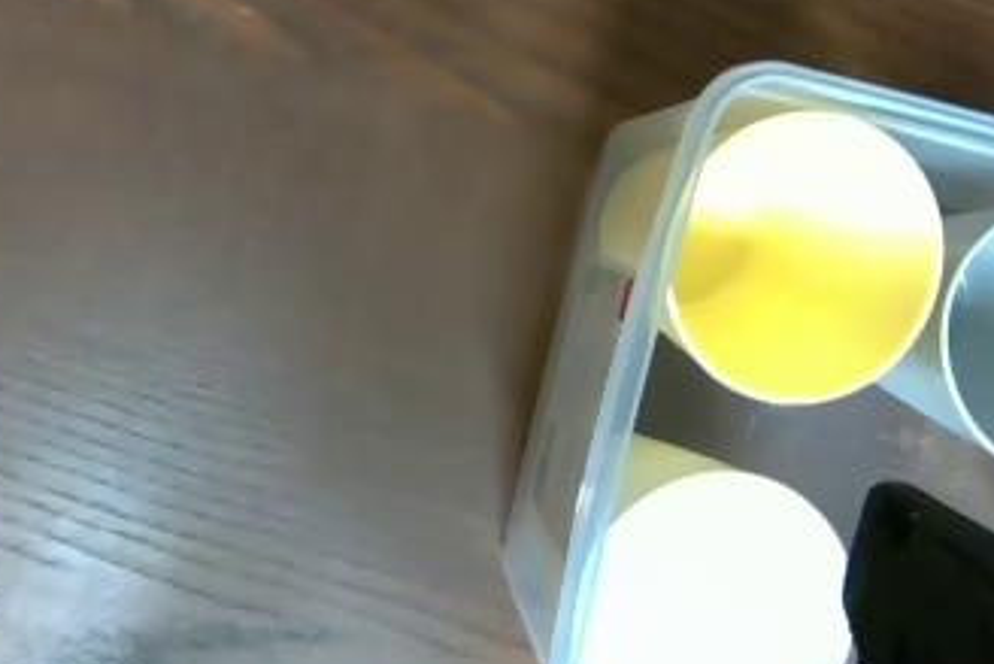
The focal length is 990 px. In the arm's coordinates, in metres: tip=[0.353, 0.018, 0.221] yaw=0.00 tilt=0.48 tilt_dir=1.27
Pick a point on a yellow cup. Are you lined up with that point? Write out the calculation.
Yellow cup: at (804, 277)
Going straight down, the gripper lands at: (286, 285)
Offset right in the image ≈ 0.157 m
Offset up in the image ≈ 0.007 m
Image right, in the arm's axes = (cos(yaw), sin(yaw)) = (cos(0.00), sin(0.00)) = (1.000, 0.000)
Image up, in the arm's axes = (-sin(yaw), cos(yaw)) = (0.000, 1.000)
Move = offset right × image right + offset up × image up = 0.157 × (1.000, 0.000) + 0.007 × (0.000, 1.000) = (0.157, 0.007) m
Target = tip + move = (0.353, 0.018) + (0.157, 0.007) = (0.510, 0.025) m
Length of the move = √(0.157² + 0.007²) = 0.157 m
Lined up (within 0.02 m)? 0.157 ≥ 0.02, so no
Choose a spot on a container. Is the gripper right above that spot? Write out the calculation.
Container: at (859, 441)
Going straight down, the gripper lands at: (286, 285)
Offset right in the image ≈ 0.205 m
Offset up in the image ≈ -0.056 m
Image right, in the arm's axes = (cos(yaw), sin(yaw)) = (cos(0.00), sin(0.00)) = (1.000, 0.000)
Image up, in the arm's axes = (-sin(yaw), cos(yaw)) = (0.000, 1.000)
Move = offset right × image right + offset up × image up = 0.205 × (1.000, 0.000) + (-0.056) × (0.000, 1.000) = (0.205, -0.056) m
Target = tip + move = (0.353, 0.018) + (0.205, -0.056) = (0.558, -0.038) m
Length of the move = √(0.205² + (-0.056)²) = 0.213 m
Lined up (within 0.02 m)? 0.213 ≥ 0.02, so no
